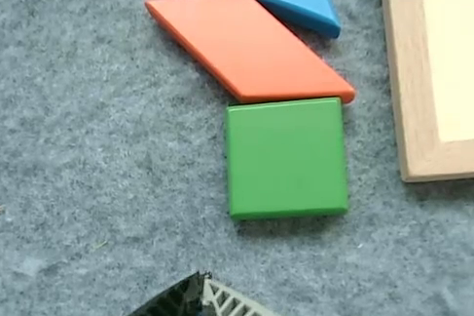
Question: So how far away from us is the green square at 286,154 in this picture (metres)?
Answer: 0.130 m

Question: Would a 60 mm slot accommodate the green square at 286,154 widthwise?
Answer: yes

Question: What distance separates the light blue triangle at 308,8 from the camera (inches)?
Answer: 5.3 in

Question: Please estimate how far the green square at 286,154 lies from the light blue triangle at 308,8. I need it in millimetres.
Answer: 46 mm

